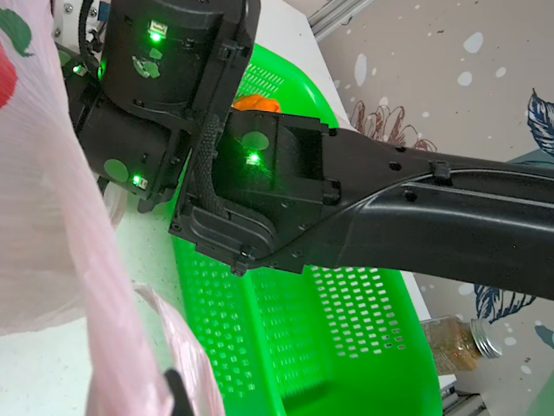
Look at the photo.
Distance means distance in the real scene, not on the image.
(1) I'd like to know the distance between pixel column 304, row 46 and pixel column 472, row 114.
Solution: Roughly 31.6 cm
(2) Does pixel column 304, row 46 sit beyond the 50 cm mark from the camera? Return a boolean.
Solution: True
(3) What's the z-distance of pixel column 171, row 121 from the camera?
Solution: Roughly 19.7 cm
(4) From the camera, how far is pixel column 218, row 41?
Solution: Roughly 17.2 cm
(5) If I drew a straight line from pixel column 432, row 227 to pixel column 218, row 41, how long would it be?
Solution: Roughly 13.3 cm
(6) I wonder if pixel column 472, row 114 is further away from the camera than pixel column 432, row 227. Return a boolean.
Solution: True
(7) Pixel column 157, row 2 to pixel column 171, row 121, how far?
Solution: Roughly 5.6 cm
